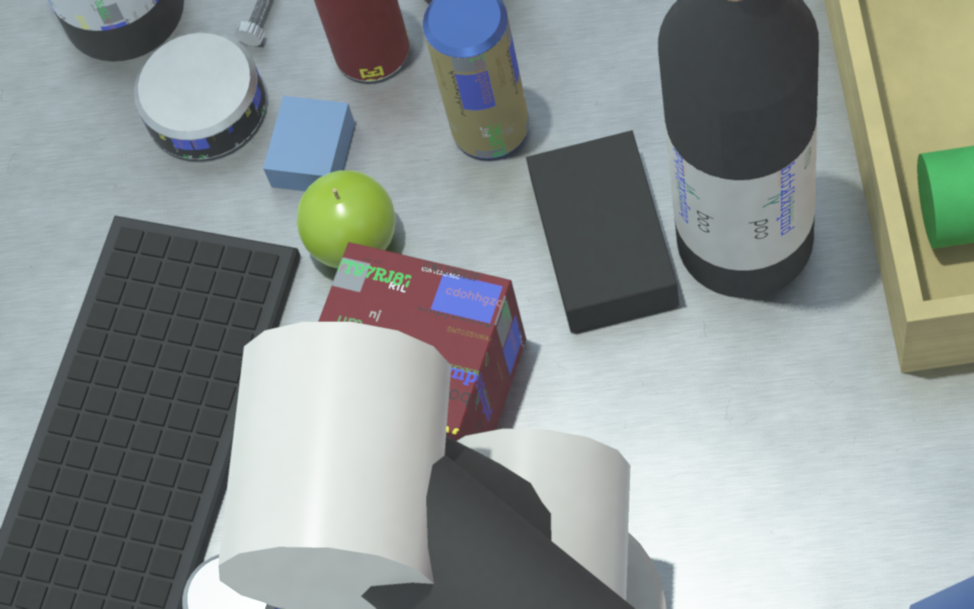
Prompt: Need the closer of the spot at pixel x=338, y=494 and the keyboard at x=140, y=420 to the camera.
Options: the keyboard at x=140, y=420 | the spot at pixel x=338, y=494
Response: the spot at pixel x=338, y=494

Prompt: Under 2.4 metres from the camera, the can at x=199, y=95?
Options: Yes | No
Response: Yes

Prompt: I want to know how far the spot at pixel x=162, y=121 is from the camera.
Options: 1.44 metres | 0.77 metres
Response: 1.44 metres

Prompt: Measure the spot at pixel x=329, y=312 to the block at x=307, y=141, straight line.
Options: 0.04 metres | 0.08 metres | 0.17 metres
Response: 0.17 metres

Prompt: What's the camera's distance to the spot at pixel x=861, y=167?
Options: 6.20 metres | 3.76 metres | 2.28 metres | 1.39 metres
Response: 1.39 metres

Prompt: What's the depth of the block at x=307, y=141 in this frame?
Options: 3.04 metres | 1.43 metres | 6.44 metres
Response: 1.43 metres

